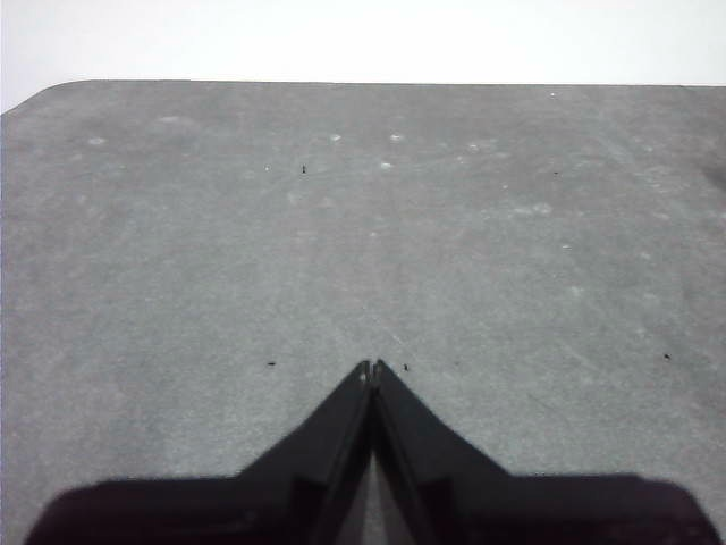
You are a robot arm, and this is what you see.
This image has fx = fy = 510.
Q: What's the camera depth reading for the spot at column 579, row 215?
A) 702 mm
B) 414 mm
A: B
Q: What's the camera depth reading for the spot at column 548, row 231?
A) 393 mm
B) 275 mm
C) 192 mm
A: A
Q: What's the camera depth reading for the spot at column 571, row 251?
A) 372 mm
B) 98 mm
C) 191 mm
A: A
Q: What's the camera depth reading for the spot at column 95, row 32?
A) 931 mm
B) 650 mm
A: B
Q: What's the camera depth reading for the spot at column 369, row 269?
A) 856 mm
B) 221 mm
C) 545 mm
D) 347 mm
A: D
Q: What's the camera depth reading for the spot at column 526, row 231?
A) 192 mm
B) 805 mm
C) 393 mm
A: C
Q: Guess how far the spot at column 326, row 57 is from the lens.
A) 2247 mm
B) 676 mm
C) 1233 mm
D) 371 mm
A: B
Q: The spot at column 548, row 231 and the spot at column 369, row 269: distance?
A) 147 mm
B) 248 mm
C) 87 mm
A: A
